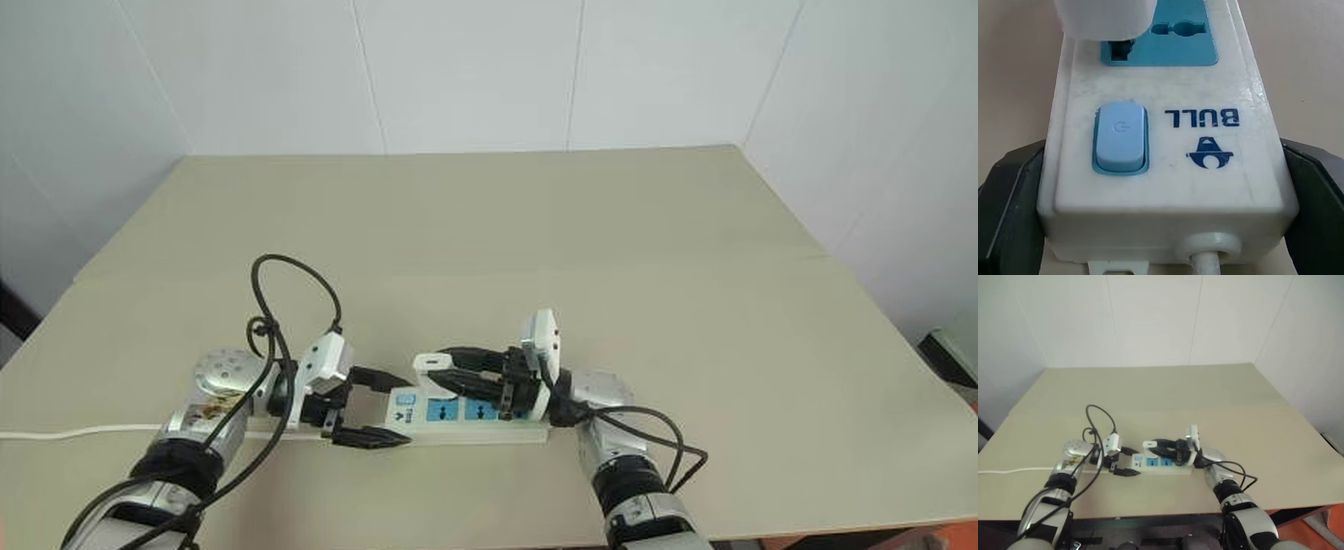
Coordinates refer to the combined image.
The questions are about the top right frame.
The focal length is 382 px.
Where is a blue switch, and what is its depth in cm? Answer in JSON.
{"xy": [1118, 138], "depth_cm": 8.6}
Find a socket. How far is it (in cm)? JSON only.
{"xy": [1175, 35], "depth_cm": 11.4}
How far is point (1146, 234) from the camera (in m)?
0.085
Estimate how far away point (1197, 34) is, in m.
0.114
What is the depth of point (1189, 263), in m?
0.092
